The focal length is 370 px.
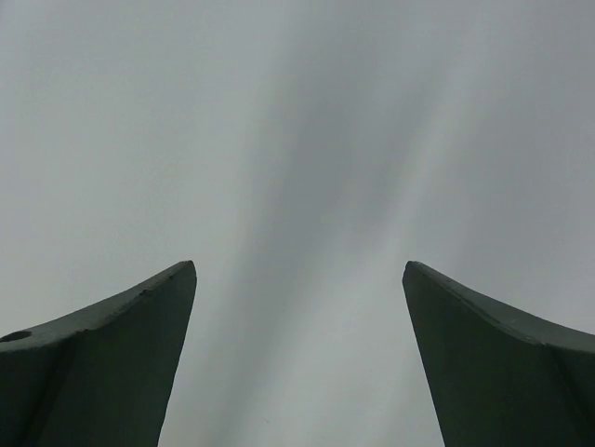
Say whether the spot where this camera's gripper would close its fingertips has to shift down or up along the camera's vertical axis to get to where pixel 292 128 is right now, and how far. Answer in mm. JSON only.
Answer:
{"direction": "up", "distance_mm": 119}

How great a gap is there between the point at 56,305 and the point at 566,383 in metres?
0.520

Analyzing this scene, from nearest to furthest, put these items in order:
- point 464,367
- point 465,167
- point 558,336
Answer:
point 558,336 < point 464,367 < point 465,167

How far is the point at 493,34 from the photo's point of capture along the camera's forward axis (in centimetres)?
37.0

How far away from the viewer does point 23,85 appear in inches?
17.76

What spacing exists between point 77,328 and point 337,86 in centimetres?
36.7

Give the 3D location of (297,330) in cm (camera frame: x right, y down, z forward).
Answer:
(0.1, 11.8, 39.9)

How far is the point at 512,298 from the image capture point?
1.206 feet

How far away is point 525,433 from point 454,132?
1.154 feet

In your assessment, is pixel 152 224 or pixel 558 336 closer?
pixel 558 336

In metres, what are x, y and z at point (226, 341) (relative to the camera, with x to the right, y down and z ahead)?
(-0.079, 0.135, 0.412)

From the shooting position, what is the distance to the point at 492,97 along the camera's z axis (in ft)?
1.214

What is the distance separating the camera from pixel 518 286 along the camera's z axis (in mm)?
367

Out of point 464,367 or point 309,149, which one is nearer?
point 464,367

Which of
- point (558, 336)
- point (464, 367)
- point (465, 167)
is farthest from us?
point (465, 167)

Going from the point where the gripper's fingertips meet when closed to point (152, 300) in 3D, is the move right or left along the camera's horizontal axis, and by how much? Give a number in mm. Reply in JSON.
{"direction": "left", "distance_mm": 42}

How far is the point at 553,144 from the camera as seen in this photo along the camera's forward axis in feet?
1.186

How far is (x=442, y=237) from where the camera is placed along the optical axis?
1.238ft

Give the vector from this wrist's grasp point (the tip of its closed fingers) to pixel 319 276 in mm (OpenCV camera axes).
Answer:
(26, 41, 246)

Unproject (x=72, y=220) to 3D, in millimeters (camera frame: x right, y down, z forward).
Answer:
(-272, -2, 441)

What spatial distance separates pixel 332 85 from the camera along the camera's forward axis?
0.393 meters

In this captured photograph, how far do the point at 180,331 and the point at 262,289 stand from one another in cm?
27.3

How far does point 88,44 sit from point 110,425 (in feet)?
1.587

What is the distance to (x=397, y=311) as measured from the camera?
15.09 inches

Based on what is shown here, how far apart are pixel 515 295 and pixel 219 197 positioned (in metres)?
0.331

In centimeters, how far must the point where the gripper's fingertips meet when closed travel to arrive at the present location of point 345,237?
24.8

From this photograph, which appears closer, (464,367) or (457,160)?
(464,367)
